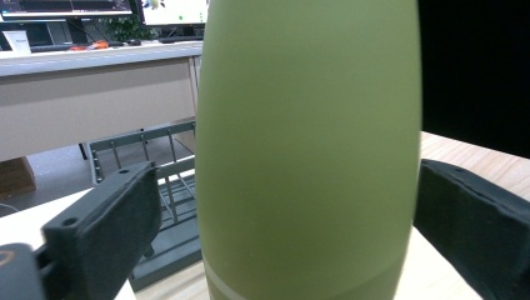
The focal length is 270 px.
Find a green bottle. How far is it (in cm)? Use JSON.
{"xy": [310, 118], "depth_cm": 5.4}
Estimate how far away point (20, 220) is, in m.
0.32
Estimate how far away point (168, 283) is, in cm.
23.3
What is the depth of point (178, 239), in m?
0.25
